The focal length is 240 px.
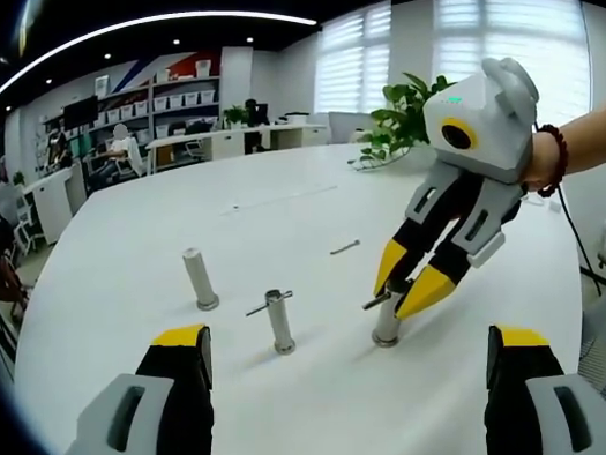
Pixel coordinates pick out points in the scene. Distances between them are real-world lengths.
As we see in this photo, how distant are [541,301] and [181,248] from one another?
51.7cm

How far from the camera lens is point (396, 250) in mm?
181

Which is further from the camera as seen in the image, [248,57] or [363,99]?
[248,57]

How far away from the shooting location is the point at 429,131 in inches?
5.87

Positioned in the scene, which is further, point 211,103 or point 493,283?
point 211,103

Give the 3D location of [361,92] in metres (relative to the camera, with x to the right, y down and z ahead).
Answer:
(0.805, -1.994, 3.160)

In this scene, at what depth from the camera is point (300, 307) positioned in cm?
24.2

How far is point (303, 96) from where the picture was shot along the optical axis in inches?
176.35

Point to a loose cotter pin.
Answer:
(344, 248)

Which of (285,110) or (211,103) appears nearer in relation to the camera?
(211,103)

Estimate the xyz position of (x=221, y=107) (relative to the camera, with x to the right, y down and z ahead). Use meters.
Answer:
(-1.829, -2.482, 4.574)

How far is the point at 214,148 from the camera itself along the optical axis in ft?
8.760

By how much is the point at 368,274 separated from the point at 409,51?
3.129 meters

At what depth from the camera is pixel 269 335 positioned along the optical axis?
0.690 feet

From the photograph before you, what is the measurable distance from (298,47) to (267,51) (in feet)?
2.898

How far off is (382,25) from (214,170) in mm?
3365

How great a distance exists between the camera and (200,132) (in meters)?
3.240

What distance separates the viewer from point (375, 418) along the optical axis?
12.9cm
